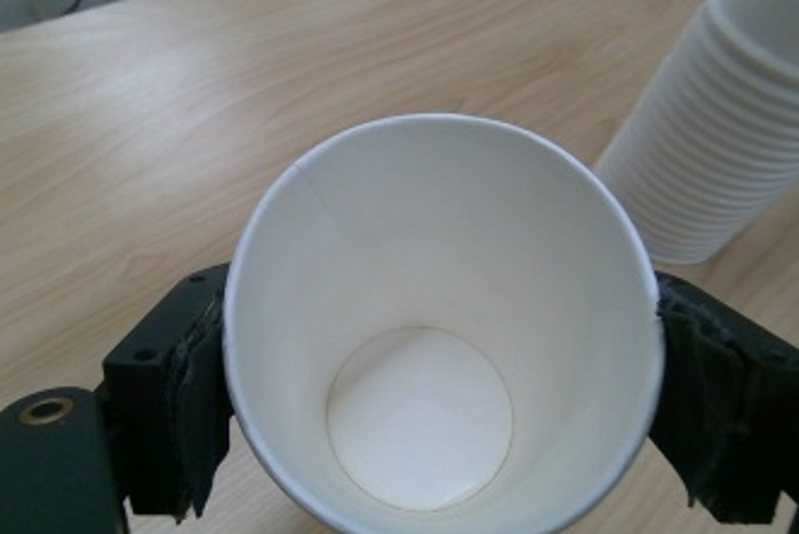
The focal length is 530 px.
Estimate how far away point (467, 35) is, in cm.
34.4
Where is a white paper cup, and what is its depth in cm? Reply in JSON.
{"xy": [442, 334], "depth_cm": 15.5}
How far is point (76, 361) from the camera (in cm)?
19.7
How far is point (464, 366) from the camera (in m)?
0.147
